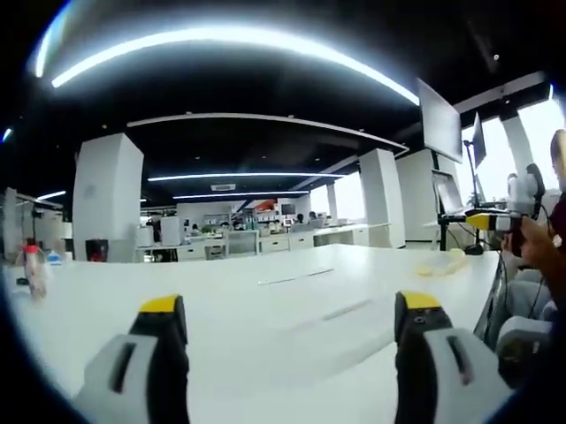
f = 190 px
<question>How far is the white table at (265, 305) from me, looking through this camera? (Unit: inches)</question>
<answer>16.6 inches</answer>
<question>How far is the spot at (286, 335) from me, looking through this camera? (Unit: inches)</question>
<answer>10.9 inches</answer>
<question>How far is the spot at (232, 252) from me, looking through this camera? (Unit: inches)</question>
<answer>91.3 inches</answer>
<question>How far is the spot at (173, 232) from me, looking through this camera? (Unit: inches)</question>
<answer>87.5 inches</answer>
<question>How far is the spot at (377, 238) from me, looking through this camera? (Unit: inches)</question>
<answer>166.6 inches</answer>
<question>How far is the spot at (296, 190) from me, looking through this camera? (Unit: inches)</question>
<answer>240.6 inches</answer>
